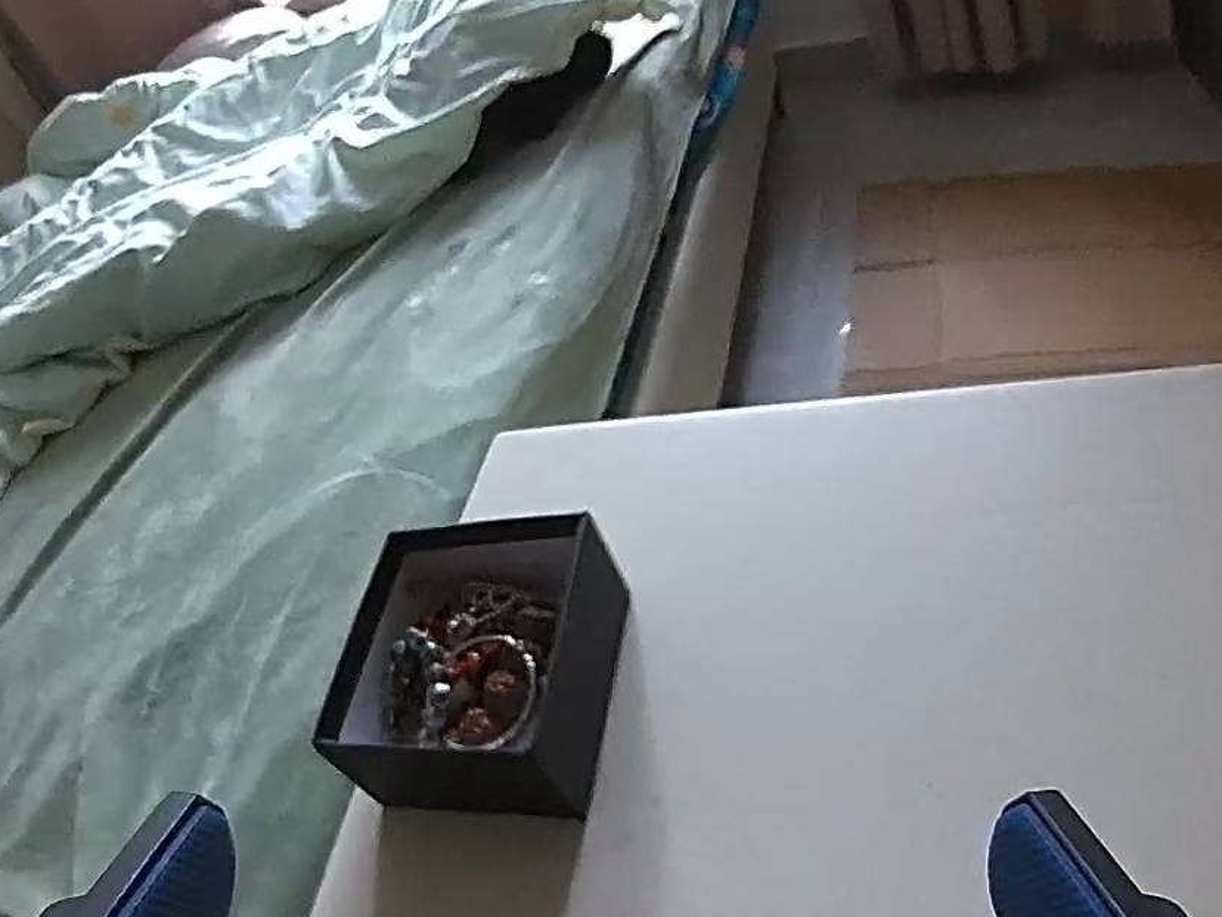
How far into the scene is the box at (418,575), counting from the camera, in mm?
Roughly 428 mm
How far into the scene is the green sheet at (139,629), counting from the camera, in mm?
Roughly 541 mm
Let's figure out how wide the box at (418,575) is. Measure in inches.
Roughly 4.7 in
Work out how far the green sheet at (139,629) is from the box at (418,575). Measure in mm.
Roughly 248 mm
